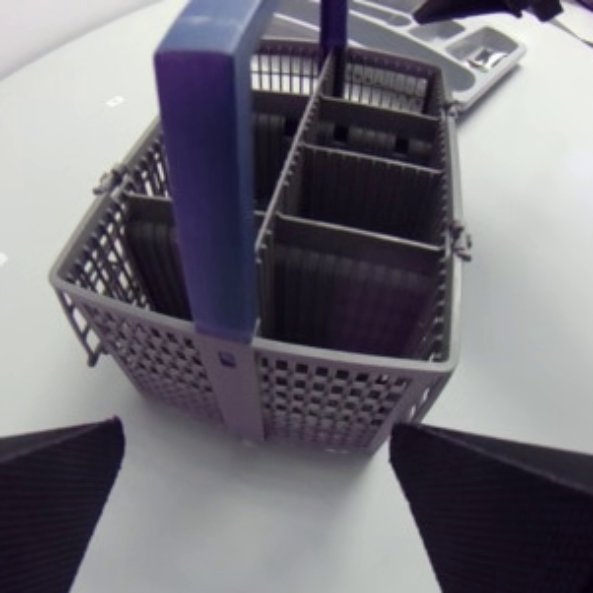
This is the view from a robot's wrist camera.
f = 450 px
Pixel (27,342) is 0.0 inches above the table.
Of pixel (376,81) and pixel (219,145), pixel (219,145) is higher.
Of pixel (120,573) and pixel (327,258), pixel (327,258) is higher.
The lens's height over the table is 9.5 inches.
